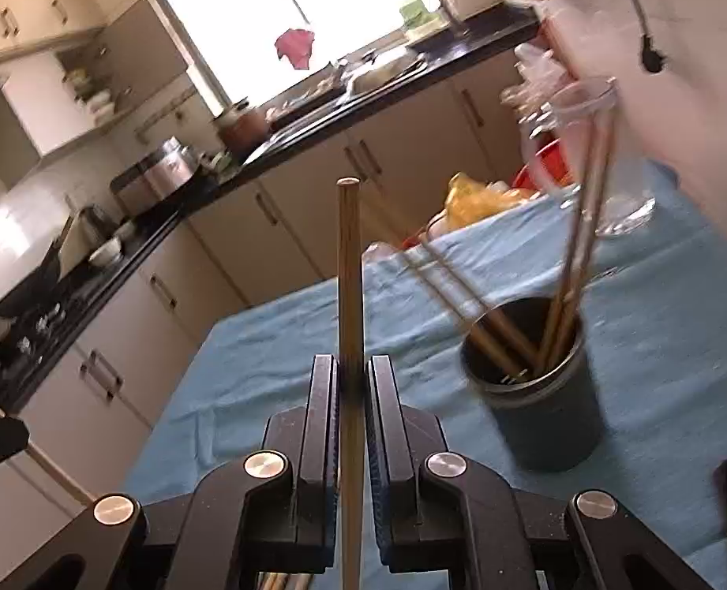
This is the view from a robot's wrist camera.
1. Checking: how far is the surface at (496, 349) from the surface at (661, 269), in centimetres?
20.9 cm.
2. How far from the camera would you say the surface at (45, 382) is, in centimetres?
101.8 cm.
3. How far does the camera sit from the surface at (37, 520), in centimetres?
85.5 cm.
